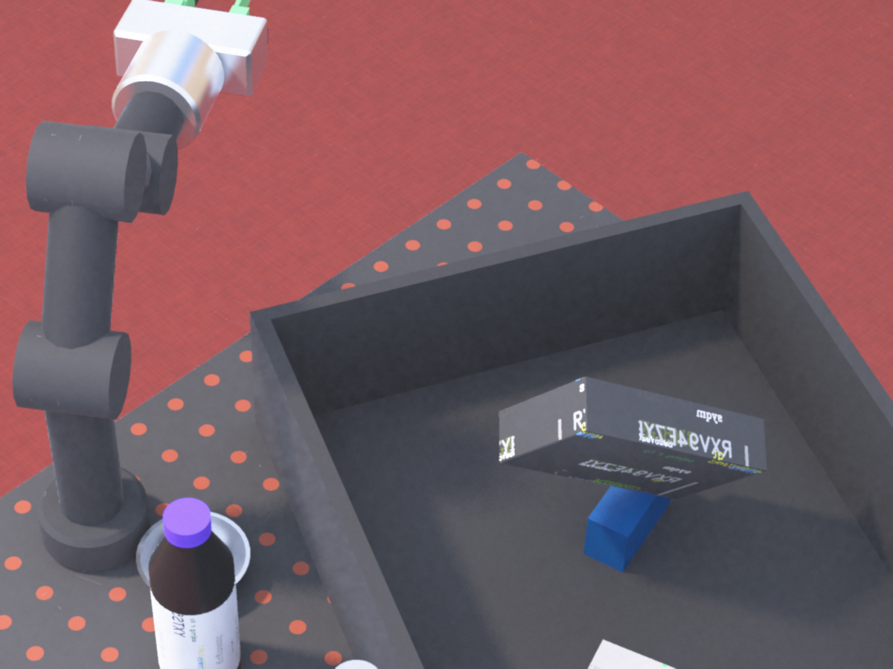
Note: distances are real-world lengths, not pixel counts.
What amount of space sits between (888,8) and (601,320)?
203.0cm

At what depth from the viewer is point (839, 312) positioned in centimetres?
304.0

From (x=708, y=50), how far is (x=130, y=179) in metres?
2.19

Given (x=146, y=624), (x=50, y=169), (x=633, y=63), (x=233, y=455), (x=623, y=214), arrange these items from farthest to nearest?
(x=633, y=63)
(x=623, y=214)
(x=233, y=455)
(x=146, y=624)
(x=50, y=169)

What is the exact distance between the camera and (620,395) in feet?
4.60

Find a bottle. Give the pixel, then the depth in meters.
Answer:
(193,592), 1.359 meters

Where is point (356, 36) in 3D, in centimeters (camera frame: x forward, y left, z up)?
(343.3, 14.5, 48.1)

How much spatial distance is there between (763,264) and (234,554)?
45.5 centimetres

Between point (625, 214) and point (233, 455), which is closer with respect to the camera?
point (233, 455)

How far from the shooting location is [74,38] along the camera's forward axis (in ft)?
11.18

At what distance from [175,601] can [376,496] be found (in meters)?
0.24

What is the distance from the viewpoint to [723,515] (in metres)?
1.57

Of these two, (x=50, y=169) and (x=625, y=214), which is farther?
(x=625, y=214)

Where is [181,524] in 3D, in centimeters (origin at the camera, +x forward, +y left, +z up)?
(133.8, 16.6, -12.0)

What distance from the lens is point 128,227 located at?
3114mm

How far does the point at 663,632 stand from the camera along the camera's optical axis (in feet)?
4.90

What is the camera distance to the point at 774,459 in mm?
1606

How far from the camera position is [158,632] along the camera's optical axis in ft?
4.62
